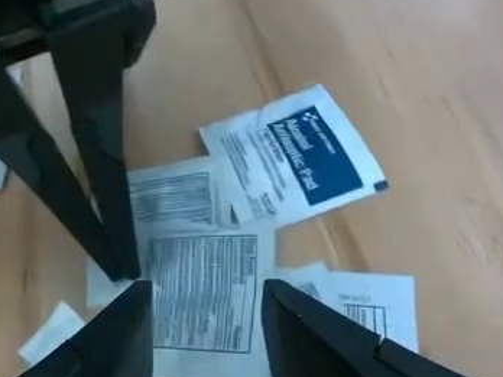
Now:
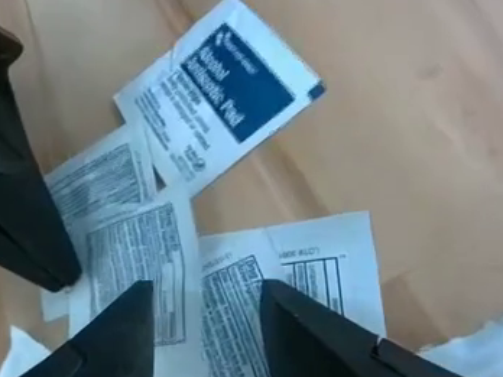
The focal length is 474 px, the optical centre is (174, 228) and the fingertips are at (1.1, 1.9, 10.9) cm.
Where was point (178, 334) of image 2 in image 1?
[243, 346]
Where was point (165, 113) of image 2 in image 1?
[250, 159]
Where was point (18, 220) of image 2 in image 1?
[113, 207]
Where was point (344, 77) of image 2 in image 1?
[404, 182]
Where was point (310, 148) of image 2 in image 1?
[368, 227]
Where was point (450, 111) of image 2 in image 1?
[480, 233]
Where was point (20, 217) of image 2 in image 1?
[116, 206]
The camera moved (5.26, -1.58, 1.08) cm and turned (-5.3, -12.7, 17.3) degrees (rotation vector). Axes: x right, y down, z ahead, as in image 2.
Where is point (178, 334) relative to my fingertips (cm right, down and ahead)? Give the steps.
In image 1: (243, 346)
Lens distortion: small
With the camera's turn undone = (243, 346) rotated by (5.3, 12.7, -17.3) degrees = (380, 264)
Parallax in x = 380 - 178 = 202 px
Pixels from centre = 380 - 174 = 206 px
Depth = (focal length * move right - pixels from centre * move ahead) / parallax = (474 * 5.26 - 206 * 1.08) / 202 = (2493.24 - 222.48) / 202 = 2270.76 / 202 = 11.2 cm
Right of the camera = (x - centre x) * depth / focal length = (178 - 174) * 11.2 / 474 = 0.1 cm
Down from the camera = (y - centre y) * depth / focal length = (334 - 228) * 11.2 / 474 = 2.5 cm
Offset = (right, down, depth) - fingertips = (0.1, 2.5, 11.2) - (1.1, 1.9, 10.9) = (-1.0, 0.6, 0.3) cm
Between the fingers? yes
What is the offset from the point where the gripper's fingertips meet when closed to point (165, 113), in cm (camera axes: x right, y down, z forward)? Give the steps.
In image 1: (250, 159)
Lens distortion: small
With the camera's turn undone = (250, 159) rotated by (5.3, 12.7, -17.3) degrees = (331, 71)
Parallax in x = 331 - 165 = 166 px
Pixels from centre = 331 - 174 = 157 px
Depth = (focal length * move right - pixels from centre * move ahead) / parallax = (474 * 5.26 - 157 * 1.08) / 166 = (2493.24 - 169.56) / 166 = 2323.68 / 166 = 14.0 cm
Right of the camera = (x - centre x) * depth / focal length = (165 - 174) * 14.0 / 474 = -0.3 cm
Down from the camera = (y - centre y) * depth / focal length = (113 - 228) * 14.0 / 474 = -3.4 cm
Offset = (right, down, depth) - fingertips = (-0.3, -3.4, 14.0) - (1.1, 1.9, 10.9) = (-1.4, -5.3, 3.1) cm
Between the fingers? no
